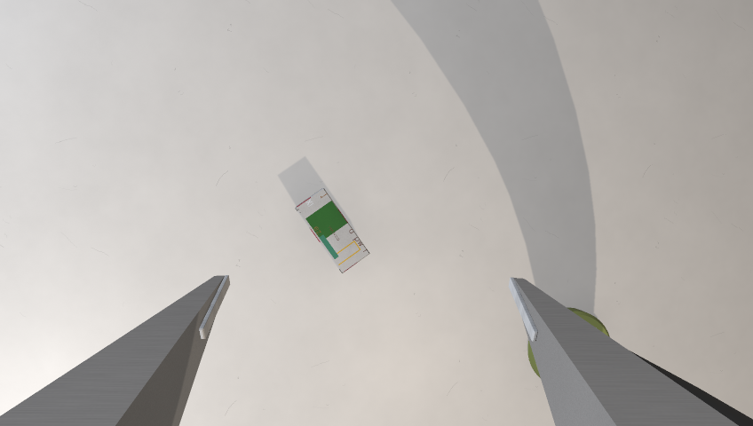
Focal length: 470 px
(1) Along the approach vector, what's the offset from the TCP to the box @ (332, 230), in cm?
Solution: 23.6 centimetres forward.
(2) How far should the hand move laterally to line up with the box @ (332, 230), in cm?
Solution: Estimate: 3.6 centimetres to the left.
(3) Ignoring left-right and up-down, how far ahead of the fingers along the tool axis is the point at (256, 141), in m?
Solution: Looks like 0.312 metres.
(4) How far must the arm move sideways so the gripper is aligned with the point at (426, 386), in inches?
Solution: It comes to 2.3 inches to the right.
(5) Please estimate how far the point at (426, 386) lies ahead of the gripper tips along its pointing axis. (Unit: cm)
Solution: Still 22.5 centimetres.
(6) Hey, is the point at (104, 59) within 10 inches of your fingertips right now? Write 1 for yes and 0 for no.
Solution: 0
